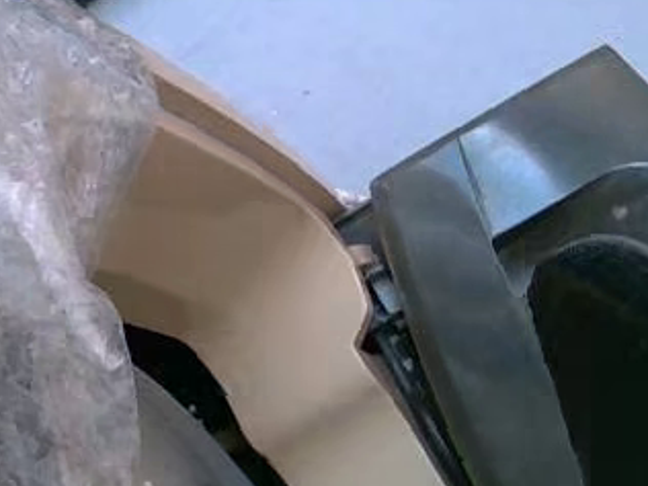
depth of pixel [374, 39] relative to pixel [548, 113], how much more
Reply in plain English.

Just about 19.0 centimeters.

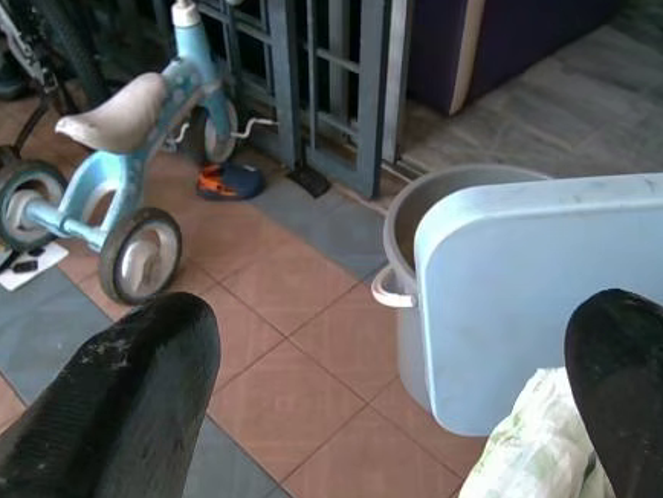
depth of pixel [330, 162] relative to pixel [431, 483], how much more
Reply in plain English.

Just about 41.1 centimeters.

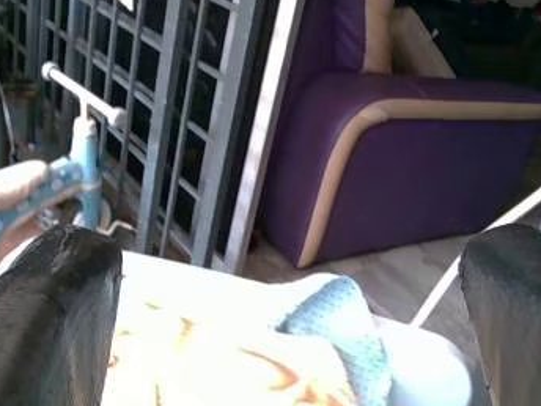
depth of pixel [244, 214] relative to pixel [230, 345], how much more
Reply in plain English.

Just about 96.6 centimeters.

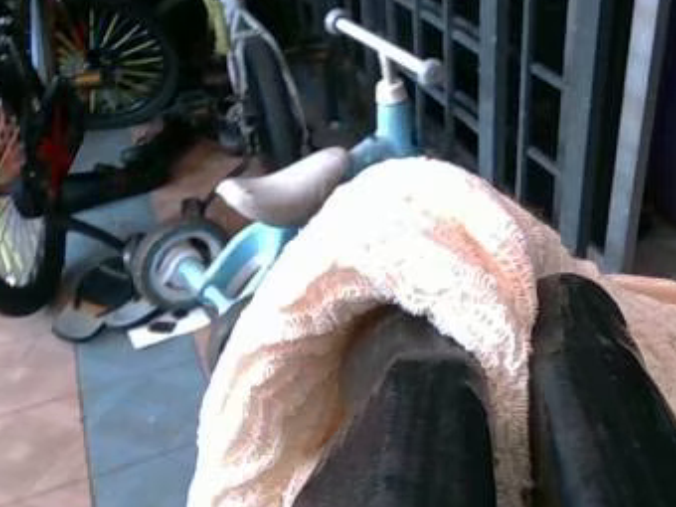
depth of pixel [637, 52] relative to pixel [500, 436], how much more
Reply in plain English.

Just about 99.4 centimeters.

